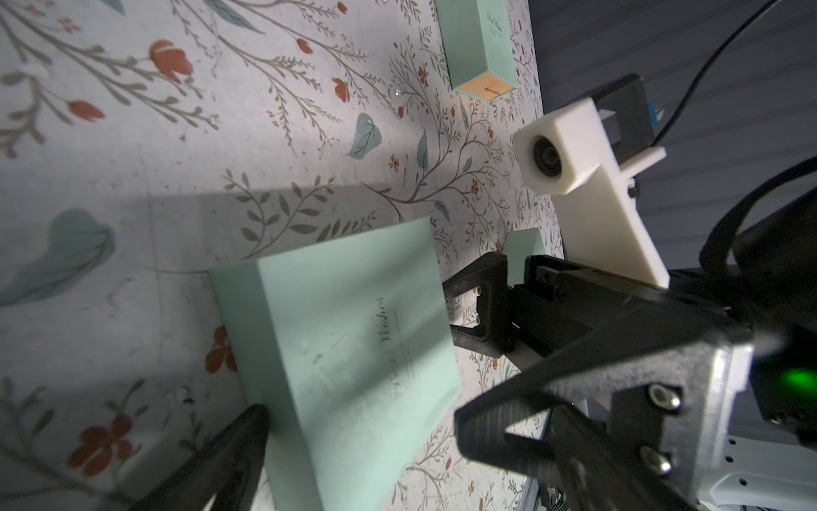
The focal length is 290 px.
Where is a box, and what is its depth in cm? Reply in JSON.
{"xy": [336, 316], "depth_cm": 9.7}
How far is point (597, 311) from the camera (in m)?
0.119
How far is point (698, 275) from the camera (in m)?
0.150
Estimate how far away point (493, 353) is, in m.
0.189
